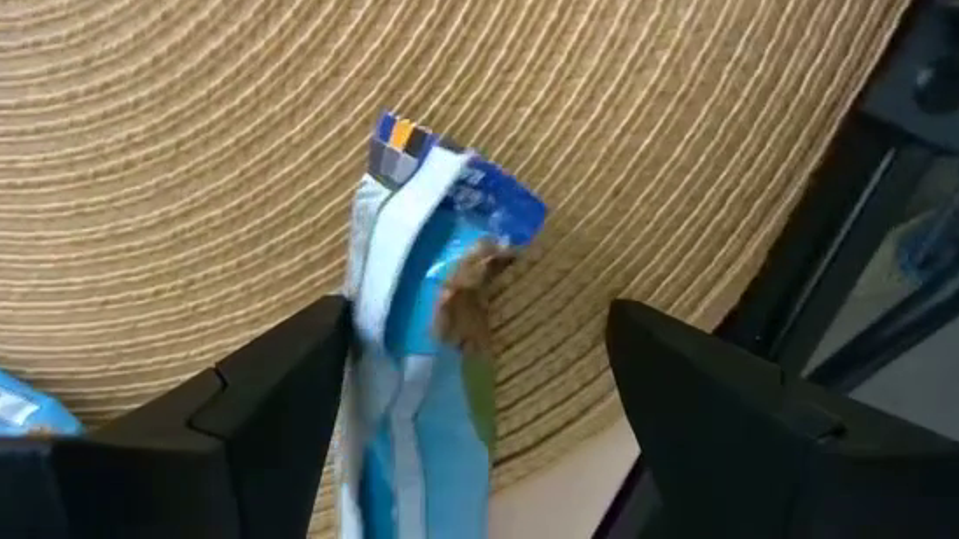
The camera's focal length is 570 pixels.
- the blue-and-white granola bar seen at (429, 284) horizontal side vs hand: left
